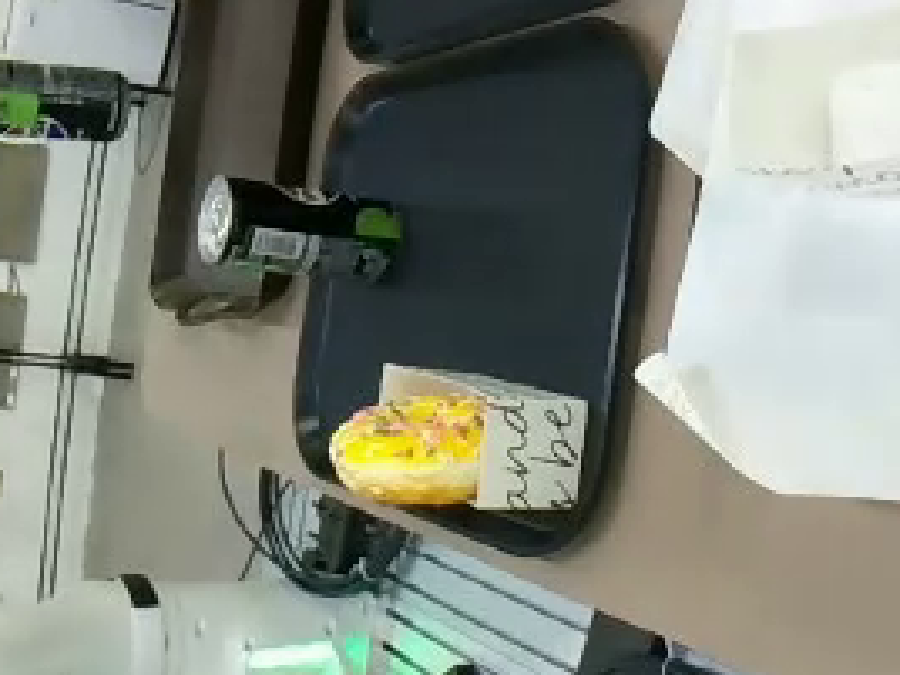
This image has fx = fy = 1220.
Input: Find the true width of the can at pixel (253, 226).
A) 1.3cm
B) 2.5cm
C) 9.5cm
D) 4.9cm
Output: D
Input: How big is the can at pixel (253, 226) along its longest side?
A) 1.1cm
B) 2.5cm
C) 12.2cm
D) 5.5cm
Output: C
Input: what depth is the can at pixel (253, 226) at
A) 68.4cm
B) 105.3cm
Output: A
